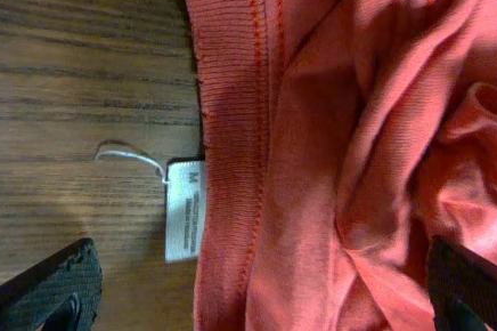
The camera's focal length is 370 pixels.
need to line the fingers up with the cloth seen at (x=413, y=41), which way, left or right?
Right
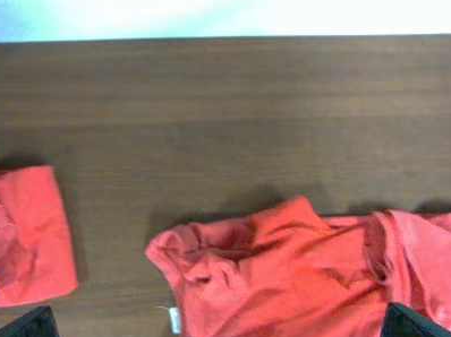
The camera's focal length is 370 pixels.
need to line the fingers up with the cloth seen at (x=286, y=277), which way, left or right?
Right
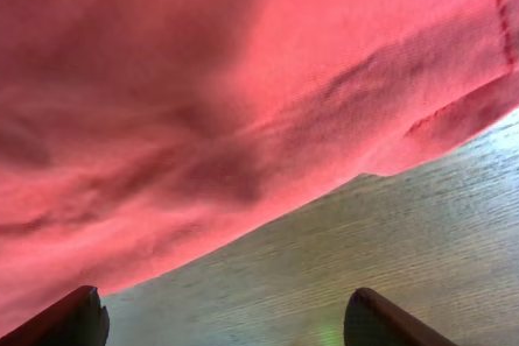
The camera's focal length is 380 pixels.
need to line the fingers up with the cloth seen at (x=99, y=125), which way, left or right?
Left
